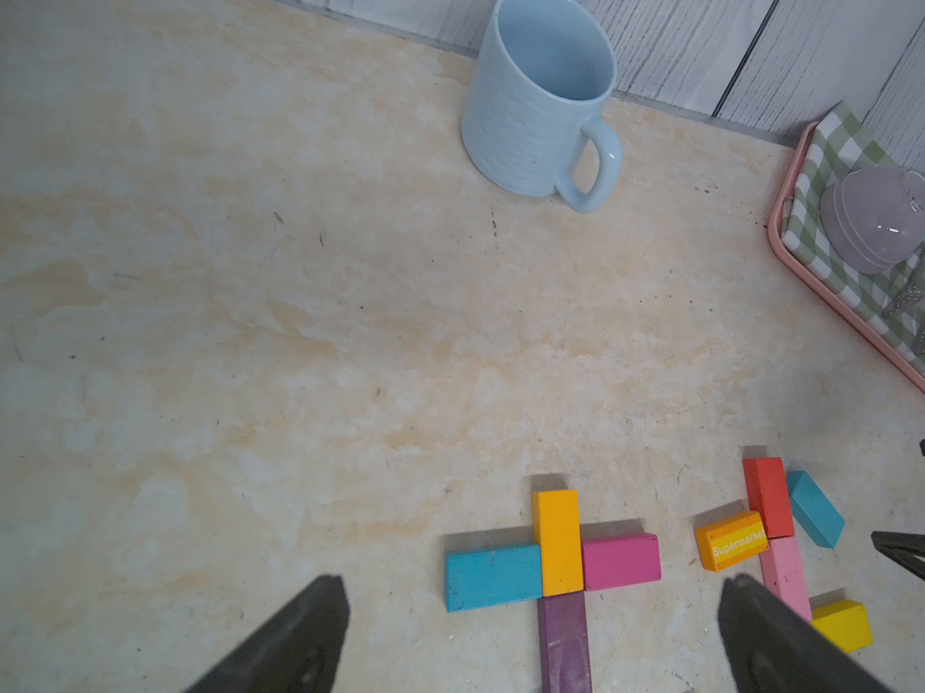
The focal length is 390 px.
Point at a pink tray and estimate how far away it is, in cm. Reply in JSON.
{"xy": [780, 210], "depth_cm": 41.3}
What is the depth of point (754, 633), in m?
0.079
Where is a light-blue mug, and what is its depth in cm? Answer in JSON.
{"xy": [506, 126], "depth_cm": 27.3}
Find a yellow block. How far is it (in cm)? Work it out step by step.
Location: (557, 525)
Edges: (538, 544), (580, 541)
Apparent size = √((580 - 538)² + (544 - 541)²) = 42 px
Physical size ≈ 2.9 cm
Distance from the camera = focal length · physical size / apparent size = 390 · 2.9 / 42 = 26.9 cm
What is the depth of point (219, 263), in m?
0.241
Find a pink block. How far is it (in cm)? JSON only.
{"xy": [618, 559], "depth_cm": 26.6}
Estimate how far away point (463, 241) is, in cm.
29.9
